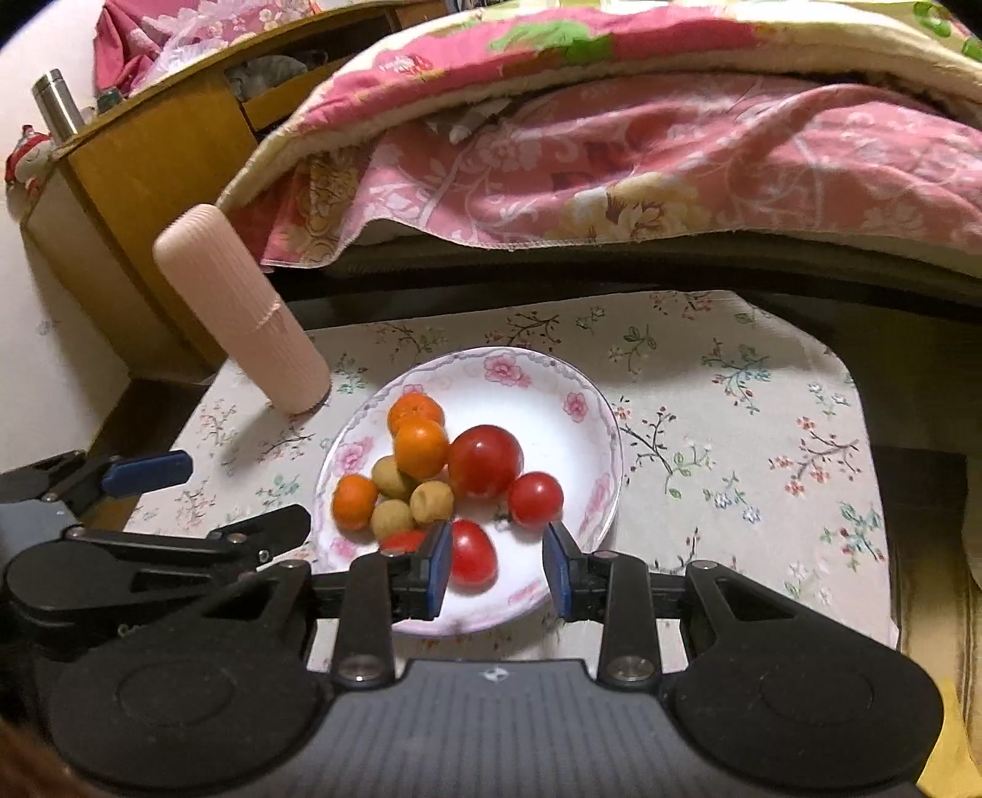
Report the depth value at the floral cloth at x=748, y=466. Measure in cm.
It's roughly 22.9 cm from the lens.
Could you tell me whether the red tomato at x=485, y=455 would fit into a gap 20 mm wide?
No.
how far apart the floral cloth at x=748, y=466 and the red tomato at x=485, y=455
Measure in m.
Estimated: 0.147 m.
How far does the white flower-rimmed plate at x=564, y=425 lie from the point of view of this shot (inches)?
The white flower-rimmed plate at x=564, y=425 sits about 10.6 in away.
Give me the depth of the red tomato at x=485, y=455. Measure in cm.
About 23.7 cm from the camera.
